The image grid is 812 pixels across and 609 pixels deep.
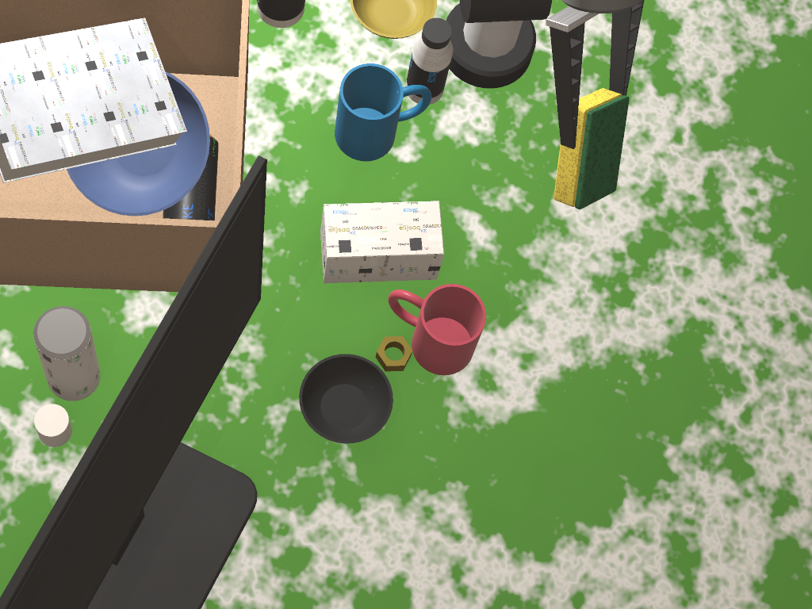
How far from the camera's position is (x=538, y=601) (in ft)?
5.49

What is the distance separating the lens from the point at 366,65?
69.35 inches

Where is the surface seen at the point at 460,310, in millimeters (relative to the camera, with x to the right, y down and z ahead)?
(56, 6, 1739)

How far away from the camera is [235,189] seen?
1.62m

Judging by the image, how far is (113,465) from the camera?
1346 millimetres

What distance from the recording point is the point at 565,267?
5.925 ft

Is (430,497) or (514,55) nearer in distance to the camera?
(430,497)

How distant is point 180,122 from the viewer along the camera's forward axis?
1668 millimetres

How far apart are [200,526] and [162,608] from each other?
3.44 inches

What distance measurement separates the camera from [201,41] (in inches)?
69.99

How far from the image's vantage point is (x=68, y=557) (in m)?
1.34

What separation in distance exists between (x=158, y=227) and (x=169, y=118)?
12.7cm

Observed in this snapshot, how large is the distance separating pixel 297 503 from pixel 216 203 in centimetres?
33.5

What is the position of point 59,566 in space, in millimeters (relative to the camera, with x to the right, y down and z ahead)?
(-271, 205, 1326)

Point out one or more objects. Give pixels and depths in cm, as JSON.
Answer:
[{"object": "nut", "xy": [393, 343], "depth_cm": 174.5}, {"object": "mug", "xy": [373, 101], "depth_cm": 183.2}]

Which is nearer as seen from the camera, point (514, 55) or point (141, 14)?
point (141, 14)

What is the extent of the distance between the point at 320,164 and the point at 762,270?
1.602 ft

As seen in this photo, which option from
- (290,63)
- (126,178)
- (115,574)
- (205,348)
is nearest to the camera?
(205,348)
